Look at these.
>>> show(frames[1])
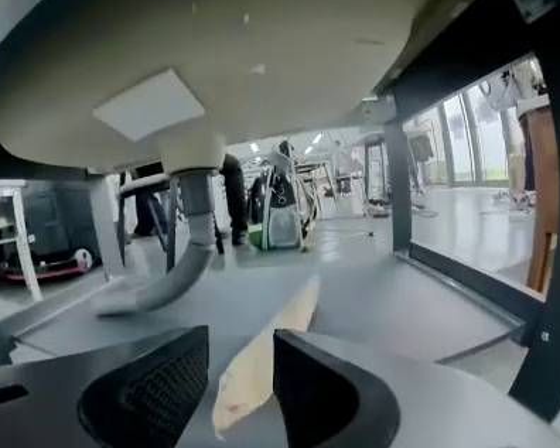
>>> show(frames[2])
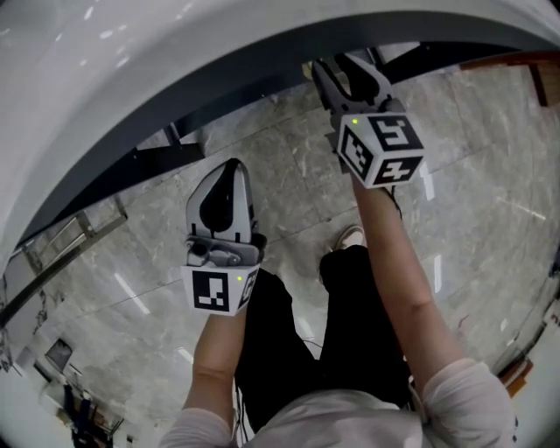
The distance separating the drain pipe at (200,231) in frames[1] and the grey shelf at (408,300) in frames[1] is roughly 27 cm.
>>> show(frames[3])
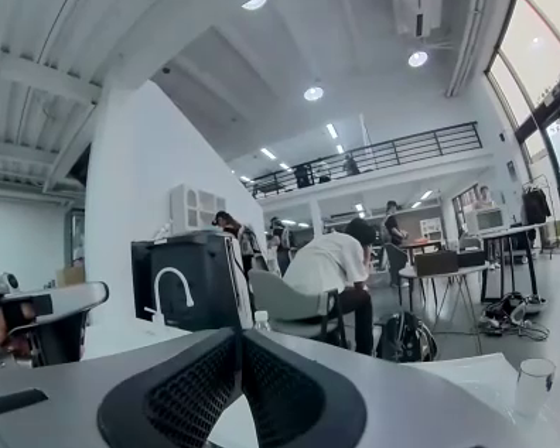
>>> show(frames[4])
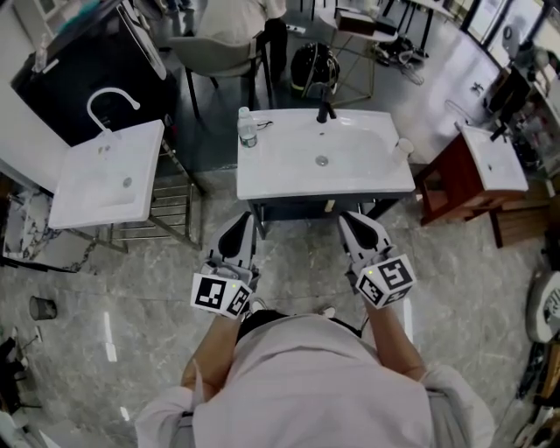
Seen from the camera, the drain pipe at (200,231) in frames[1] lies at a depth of 23 cm.
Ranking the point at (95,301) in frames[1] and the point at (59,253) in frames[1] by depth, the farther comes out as the point at (59,253) in frames[1].
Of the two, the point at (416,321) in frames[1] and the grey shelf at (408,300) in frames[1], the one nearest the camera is the point at (416,321) in frames[1].
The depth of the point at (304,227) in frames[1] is 101 cm.
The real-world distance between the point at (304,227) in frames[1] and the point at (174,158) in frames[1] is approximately 84 cm.
